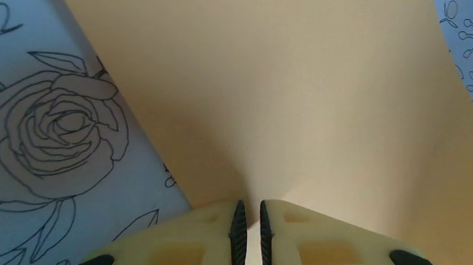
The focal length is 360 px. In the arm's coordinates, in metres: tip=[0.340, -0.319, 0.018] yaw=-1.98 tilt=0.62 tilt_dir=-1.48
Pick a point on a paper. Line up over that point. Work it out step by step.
Paper: at (251, 2)
Going straight down, the gripper lands at: (248, 212)
Offset right in the image ≈ 0.000 m
Offset up in the image ≈ 0.055 m
Image right, in the arm's axes = (cos(yaw), sin(yaw)) = (cos(-1.98), sin(-1.98)) = (-0.398, -0.917)
Image up, in the arm's axes = (-sin(yaw), cos(yaw)) = (0.917, -0.398)
Move = offset right × image right + offset up × image up = 0.000 × (-0.398, -0.917) + 0.055 × (0.917, -0.398) = (0.050, -0.022) m
Goal = tip + move = (0.340, -0.319) + (0.050, -0.022) = (0.390, -0.341) m
Length of the move = √(0.050² + (-0.022)²) = 0.055 m
Lined up to begin with (within 0.02 m)? 0.055 ≥ 0.02, so no
